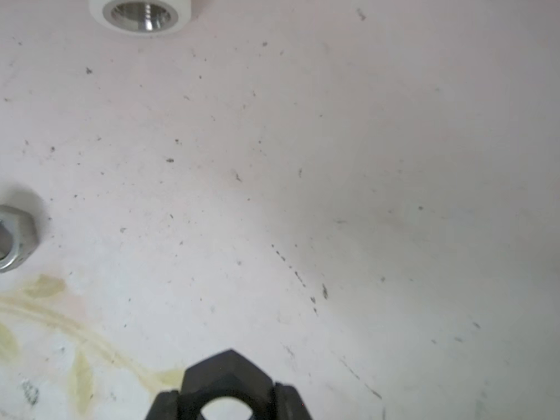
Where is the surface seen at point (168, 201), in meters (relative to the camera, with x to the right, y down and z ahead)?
(-0.051, -0.004, 0.161)

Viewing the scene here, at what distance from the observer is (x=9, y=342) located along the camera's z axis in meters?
0.154

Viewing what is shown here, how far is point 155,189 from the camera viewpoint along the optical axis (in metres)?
0.160

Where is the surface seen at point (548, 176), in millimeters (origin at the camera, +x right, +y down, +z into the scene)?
(113, -14, 182)

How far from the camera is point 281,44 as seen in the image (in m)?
0.166

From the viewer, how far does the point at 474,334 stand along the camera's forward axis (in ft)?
0.588

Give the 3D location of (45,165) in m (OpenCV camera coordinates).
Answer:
(-0.107, -0.019, 0.153)

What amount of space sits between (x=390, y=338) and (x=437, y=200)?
0.060 m

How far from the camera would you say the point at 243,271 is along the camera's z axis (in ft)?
0.545

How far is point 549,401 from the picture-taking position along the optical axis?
0.183 metres

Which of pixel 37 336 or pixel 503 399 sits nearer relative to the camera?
pixel 37 336

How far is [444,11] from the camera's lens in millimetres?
174

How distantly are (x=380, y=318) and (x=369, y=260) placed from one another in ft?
0.080

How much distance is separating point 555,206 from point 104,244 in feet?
0.648

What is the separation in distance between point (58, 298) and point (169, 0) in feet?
0.420

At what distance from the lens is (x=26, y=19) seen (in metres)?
0.151

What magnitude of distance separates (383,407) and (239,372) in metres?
0.108

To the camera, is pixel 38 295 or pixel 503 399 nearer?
pixel 38 295

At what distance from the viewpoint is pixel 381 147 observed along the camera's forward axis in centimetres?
17.2

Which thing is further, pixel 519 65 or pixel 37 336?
pixel 519 65

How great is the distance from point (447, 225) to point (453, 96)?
5.3 centimetres
